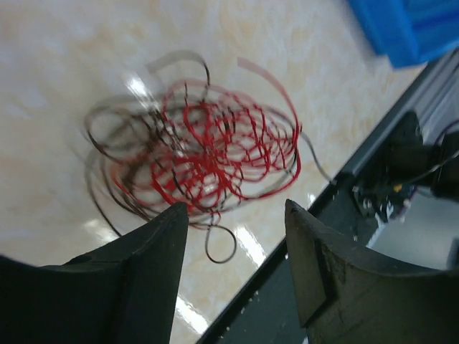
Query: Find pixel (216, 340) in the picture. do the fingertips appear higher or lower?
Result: higher
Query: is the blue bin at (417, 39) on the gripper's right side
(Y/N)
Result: Y
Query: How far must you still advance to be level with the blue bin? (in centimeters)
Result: 28.0 centimeters
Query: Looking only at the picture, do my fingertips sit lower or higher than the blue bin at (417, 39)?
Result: lower
